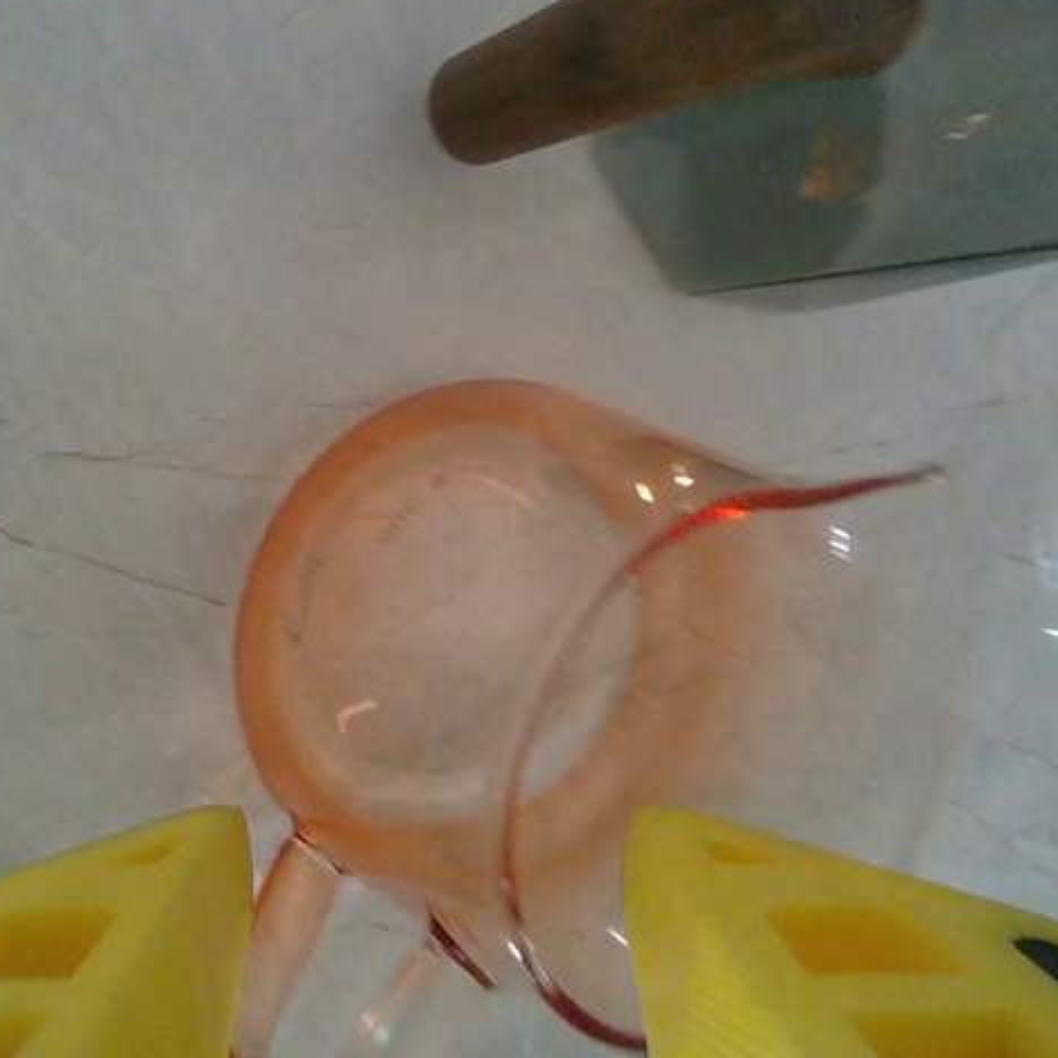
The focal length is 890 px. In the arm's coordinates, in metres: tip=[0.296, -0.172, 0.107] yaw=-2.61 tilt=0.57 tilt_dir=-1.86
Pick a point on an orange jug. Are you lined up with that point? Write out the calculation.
Orange jug: at (444, 629)
Going straight down, the gripper lands at: (239, 670)
Gap right in the picture ≈ 0.044 m
Gap up in the picture ≈ 0.004 m
Picture right, in the arm's axes = (cos(yaw), sin(yaw)) = (cos(-2.61), sin(-2.61)) = (-0.862, -0.507)
Picture up, in the arm's axes = (-sin(yaw), cos(yaw)) = (0.507, -0.862)
Move = gap right * picture right + gap up * picture up = 0.044 * (-0.862, -0.507) + 0.004 * (0.507, -0.862) = (-0.036, -0.026) m
New position = tip + move = (0.296, -0.172) + (-0.036, -0.026) = (0.260, -0.198) m
Length of the move = sqrt((-0.036)^2 + (-0.026)^2) = 0.044 m
Lined up (within 0.02 m)? 0.044 >= 0.02, so no
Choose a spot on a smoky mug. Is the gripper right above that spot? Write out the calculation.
Smoky mug: at (873, 177)
Going straight down, the gripper lands at: (239, 670)
Gap right in the picture ≈ 0.092 m
Gap up in the picture ≈ 0.087 m
Picture right, in the arm's axes = (cos(yaw), sin(yaw)) = (cos(-2.61), sin(-2.61)) = (-0.862, -0.507)
Picture up, in the arm's axes = (-sin(yaw), cos(yaw)) = (0.507, -0.862)
Move = gap right * picture right + gap up * picture up = 0.092 * (-0.862, -0.507) + 0.087 * (0.507, -0.862) = (-0.035, -0.122) m
New position = tip + move = (0.296, -0.172) + (-0.035, -0.122) = (0.261, -0.294) m
Length of the move = sqrt((-0.035)^2 + (-0.122)^2) = 0.127 m
Lined up (within 0.02 m)? 0.127 >= 0.02, so no
